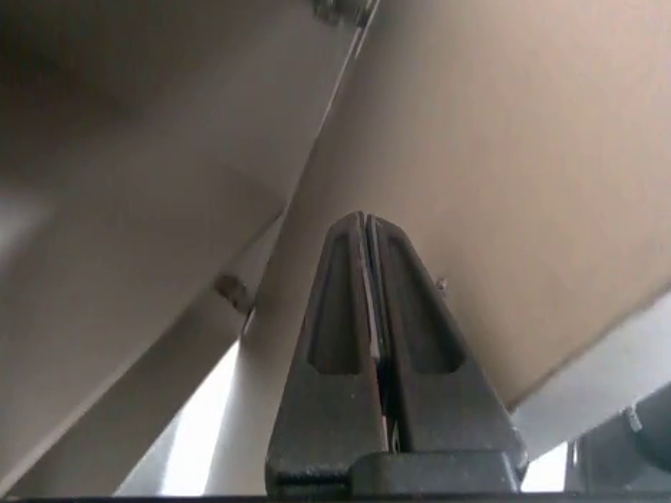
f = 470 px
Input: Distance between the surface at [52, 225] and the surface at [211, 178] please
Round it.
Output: 17cm
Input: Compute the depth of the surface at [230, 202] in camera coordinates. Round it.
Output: 49cm
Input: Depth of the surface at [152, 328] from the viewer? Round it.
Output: 36cm
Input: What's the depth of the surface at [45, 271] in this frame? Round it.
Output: 36cm
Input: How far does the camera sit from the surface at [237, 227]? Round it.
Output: 47cm
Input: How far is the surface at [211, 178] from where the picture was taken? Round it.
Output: 51cm
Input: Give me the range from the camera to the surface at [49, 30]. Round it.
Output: 51cm
